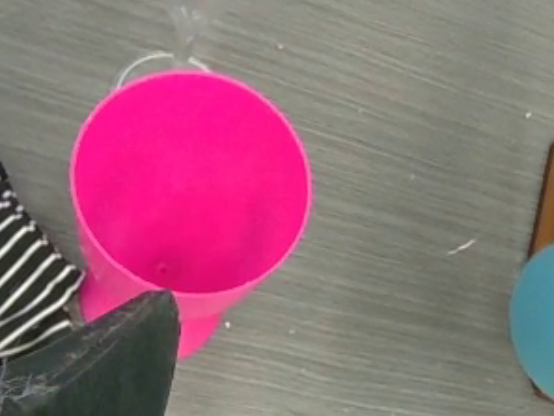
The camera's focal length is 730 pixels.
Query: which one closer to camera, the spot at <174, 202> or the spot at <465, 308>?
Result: the spot at <174, 202>
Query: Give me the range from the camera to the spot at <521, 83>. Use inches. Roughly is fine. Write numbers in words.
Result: twenty-one inches
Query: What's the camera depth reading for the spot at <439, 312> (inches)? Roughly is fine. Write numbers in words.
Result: seventeen inches
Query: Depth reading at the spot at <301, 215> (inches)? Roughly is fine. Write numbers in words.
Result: eleven inches
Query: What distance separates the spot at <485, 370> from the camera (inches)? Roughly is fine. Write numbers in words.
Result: seventeen inches
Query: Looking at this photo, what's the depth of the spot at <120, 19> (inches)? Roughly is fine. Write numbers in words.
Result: eighteen inches
